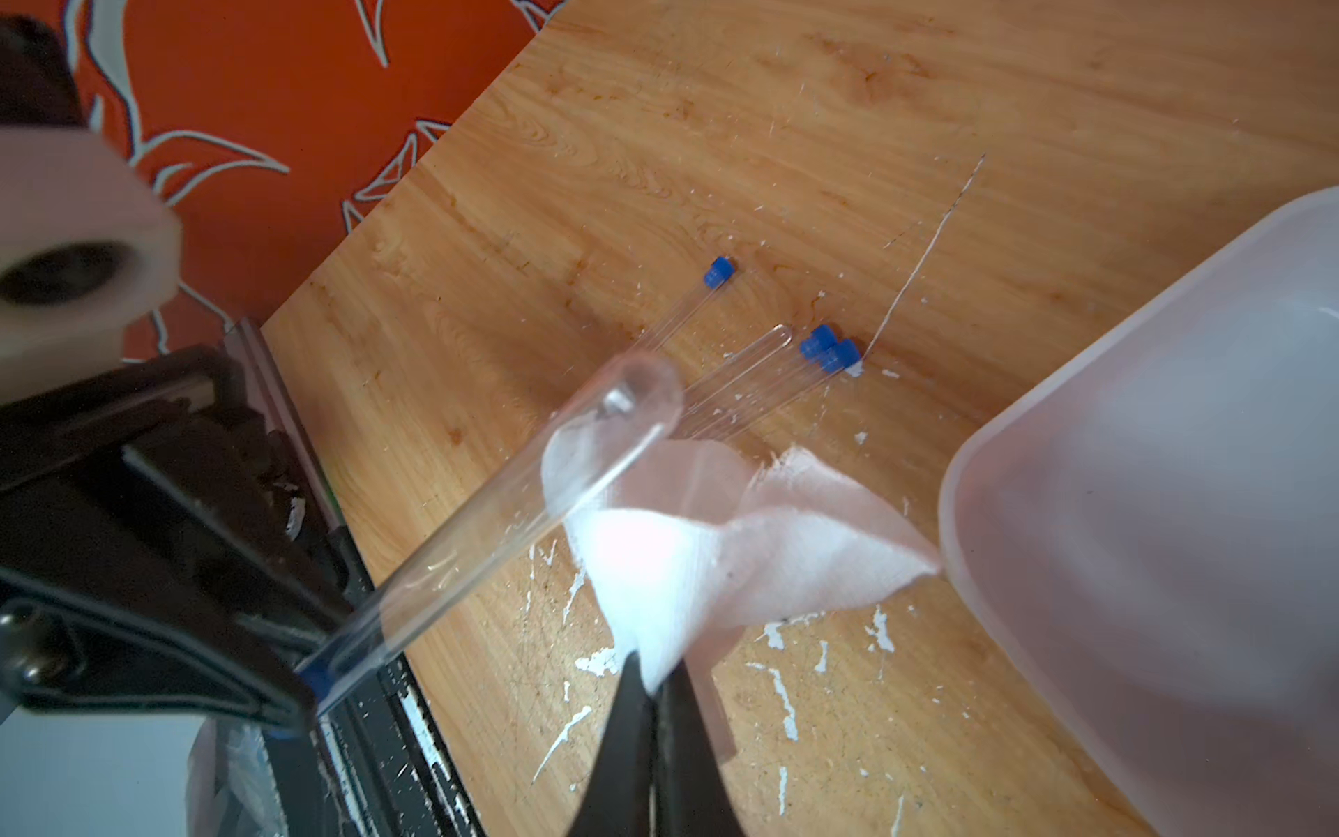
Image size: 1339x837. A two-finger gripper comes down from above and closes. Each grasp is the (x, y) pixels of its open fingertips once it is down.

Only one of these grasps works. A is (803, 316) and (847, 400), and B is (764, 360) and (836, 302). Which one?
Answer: A

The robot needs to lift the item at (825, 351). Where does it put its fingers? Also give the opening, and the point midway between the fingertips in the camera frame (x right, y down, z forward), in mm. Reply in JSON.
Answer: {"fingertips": [[806, 380], [849, 329]], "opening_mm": 43, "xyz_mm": [114, -33, 308]}

